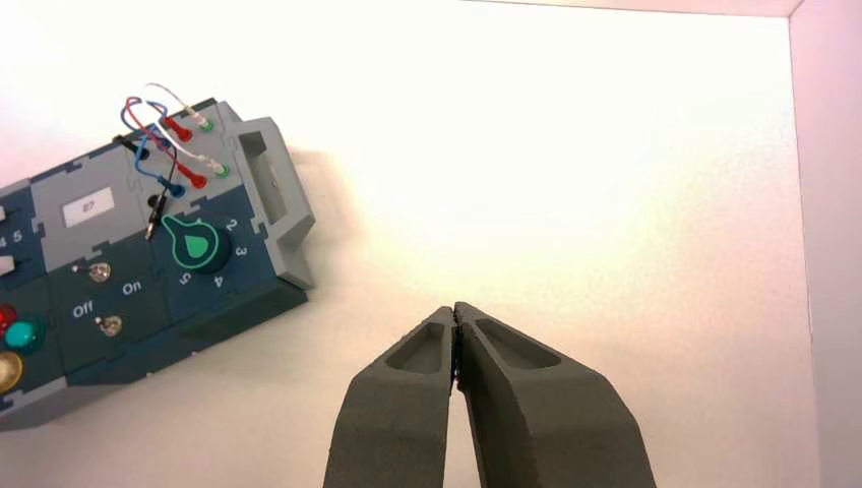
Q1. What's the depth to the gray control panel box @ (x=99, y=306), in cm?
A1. Roughly 38 centimeters.

